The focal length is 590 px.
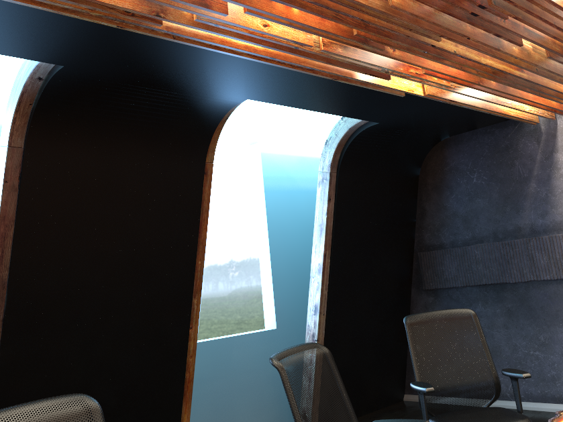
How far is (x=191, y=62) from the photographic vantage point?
12.8 ft

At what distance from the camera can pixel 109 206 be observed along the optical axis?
15.3 ft

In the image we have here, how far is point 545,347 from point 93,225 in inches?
186

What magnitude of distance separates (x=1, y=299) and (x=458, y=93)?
3.80 metres

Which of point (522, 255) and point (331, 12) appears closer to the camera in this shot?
point (331, 12)

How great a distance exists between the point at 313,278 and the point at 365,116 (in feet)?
6.25

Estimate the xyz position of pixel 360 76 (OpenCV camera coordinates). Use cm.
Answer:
(59, -99, 425)

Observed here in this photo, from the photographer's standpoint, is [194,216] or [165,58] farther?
[194,216]

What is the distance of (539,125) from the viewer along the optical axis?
6310 mm

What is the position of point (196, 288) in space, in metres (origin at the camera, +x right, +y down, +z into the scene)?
(-0.74, 0.67, 5.36)

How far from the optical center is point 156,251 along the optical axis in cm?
501

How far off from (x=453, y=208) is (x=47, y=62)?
5026mm

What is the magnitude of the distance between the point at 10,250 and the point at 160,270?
1219mm

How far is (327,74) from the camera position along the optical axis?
4093mm

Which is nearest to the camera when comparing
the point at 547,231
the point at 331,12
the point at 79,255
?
the point at 331,12

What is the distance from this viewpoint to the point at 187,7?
2888 mm

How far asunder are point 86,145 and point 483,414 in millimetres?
3350

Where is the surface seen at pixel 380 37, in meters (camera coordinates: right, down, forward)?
(0.60, -1.05, 3.45)

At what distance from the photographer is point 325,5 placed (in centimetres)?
299

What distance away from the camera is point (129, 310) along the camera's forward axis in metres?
4.91

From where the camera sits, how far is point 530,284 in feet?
21.2

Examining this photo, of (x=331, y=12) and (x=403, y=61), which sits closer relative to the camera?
(x=331, y=12)

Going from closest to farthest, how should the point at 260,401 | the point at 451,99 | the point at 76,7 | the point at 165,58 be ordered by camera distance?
the point at 76,7, the point at 165,58, the point at 451,99, the point at 260,401
